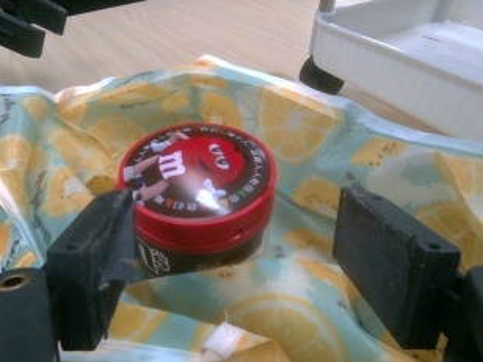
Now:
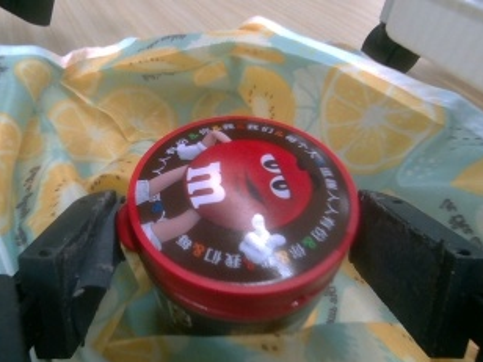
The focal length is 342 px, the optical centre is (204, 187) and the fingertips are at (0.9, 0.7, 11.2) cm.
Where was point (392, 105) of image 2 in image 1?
[305, 110]
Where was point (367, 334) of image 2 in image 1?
[296, 264]
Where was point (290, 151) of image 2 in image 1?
[230, 141]
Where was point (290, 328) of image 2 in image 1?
[239, 260]
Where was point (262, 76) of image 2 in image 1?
[215, 99]
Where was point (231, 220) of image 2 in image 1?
[190, 183]
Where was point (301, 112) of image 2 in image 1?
[246, 123]
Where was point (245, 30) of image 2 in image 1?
[198, 65]
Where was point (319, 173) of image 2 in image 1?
[249, 153]
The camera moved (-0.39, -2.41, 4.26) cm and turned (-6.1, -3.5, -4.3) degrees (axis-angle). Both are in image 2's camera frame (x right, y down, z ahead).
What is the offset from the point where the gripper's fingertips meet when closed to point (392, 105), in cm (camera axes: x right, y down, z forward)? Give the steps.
Match in image 1: (305, 110)
Lens distortion: small
Without the rotation = (305, 110) rotated by (6.1, 3.5, 4.3) degrees = (339, 78)
Shift in x = 339 - 392 = -53 px
Pixels from centre = 339 - 204 = 135 px
Depth = (focal length * move right - pixels from centre * move ahead) / shift = (342 * (-0.39) - 135 * 4.26) / (-53) = (-133.38 - 575.1) / (-53) = -708.48 / (-53) = 13.4 cm
Right of the camera = (x - centre x) * depth / focal length = (392 - 204) * 13.4 / 342 = 7.4 cm
Down from the camera = (y - centre y) * depth / focal length = (105 - 187) * 13.4 / 342 = -3.2 cm
Offset = (right, down, depth) - fingertips = (7.4, -3.2, 13.4) - (0.9, 0.7, 11.2) = (6.5, -3.9, 2.2) cm
Between the fingers? no
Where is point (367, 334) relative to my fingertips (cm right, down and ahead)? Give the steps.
Match in image 1: (296, 264)
Lens distortion: small
Without the rotation = (296, 264) rotated by (6.1, 3.5, 4.3) degrees = (312, 235)
Shift in y = 235 - 334 = -99 px
Pixels from centre = 235 - 187 = 48 px
Depth = (focal length * move down - pixels from centre * move ahead) / shift = (342 * (-2.41) - 48 * 4.26) / (-99) = (-824.22 - 204.48) / (-99) = -1028.7 / (-99) = 10.4 cm
Right of the camera = (x - centre x) * depth / focal length = (367 - 204) * 10.4 / 342 = 5.0 cm
Down from the camera = (y - centre y) * depth / focal length = (334 - 187) * 10.4 / 342 = 4.5 cm
Offset = (right, down, depth) - fingertips = (5.0, 4.5, 10.4) - (0.9, 0.7, 11.2) = (4.1, 3.8, -0.8) cm
Between the fingers? no
